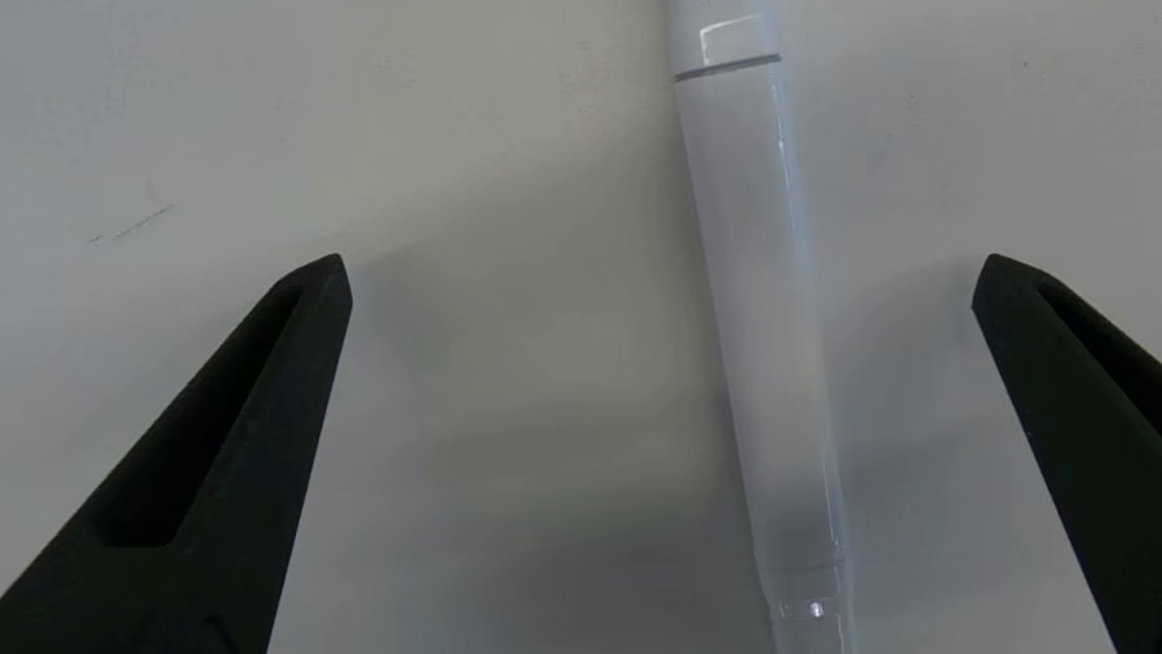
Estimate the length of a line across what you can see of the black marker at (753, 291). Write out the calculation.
Actual span ≈ 1.7 cm
Edges: (712, 298), (814, 282)
Span in pixels = √((814 − 712)² + (298 − 282)²) = 103 px
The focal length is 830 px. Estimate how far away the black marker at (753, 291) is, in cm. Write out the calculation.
Depth = focal length × actual span ÷ span in pixels = 830 × 1.7 ÷ 103 = 13.7 cm
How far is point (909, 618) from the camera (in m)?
0.153
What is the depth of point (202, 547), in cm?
7.3
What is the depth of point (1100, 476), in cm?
9.0
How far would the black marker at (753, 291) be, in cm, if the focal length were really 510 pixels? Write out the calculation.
Depth = focal length × actual span ÷ span in pixels = 510 × 1.7 ÷ 103 = 8.4 cm
